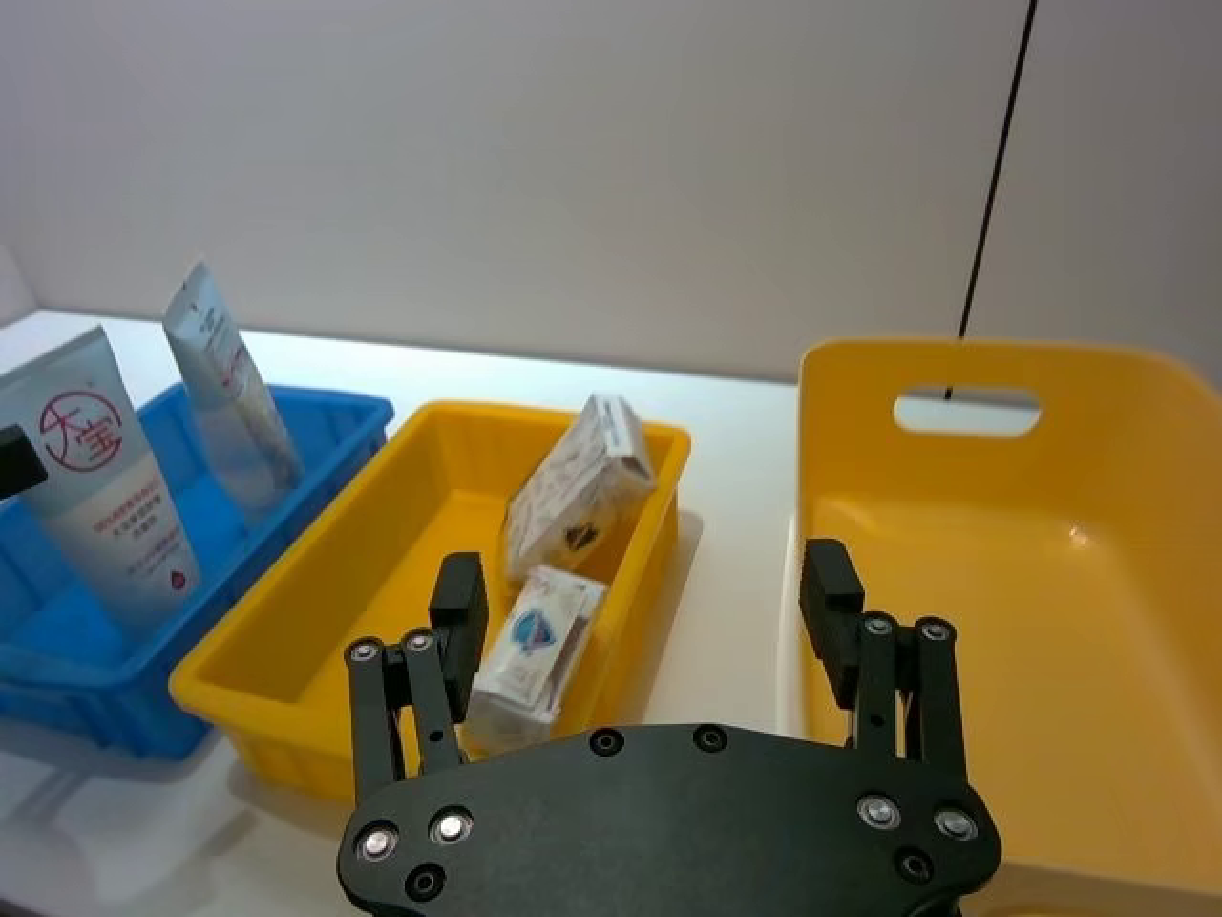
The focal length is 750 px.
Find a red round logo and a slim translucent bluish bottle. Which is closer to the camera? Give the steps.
Red round logo: pixel (83, 432), depth ≈ 33.7 cm
Slim translucent bluish bottle: pixel (230, 384), depth ≈ 41.5 cm
Comparison: 33.7 < 41.5
Closer to the camera: red round logo
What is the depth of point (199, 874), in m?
0.320
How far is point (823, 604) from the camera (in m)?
0.167
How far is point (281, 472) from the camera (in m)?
0.462
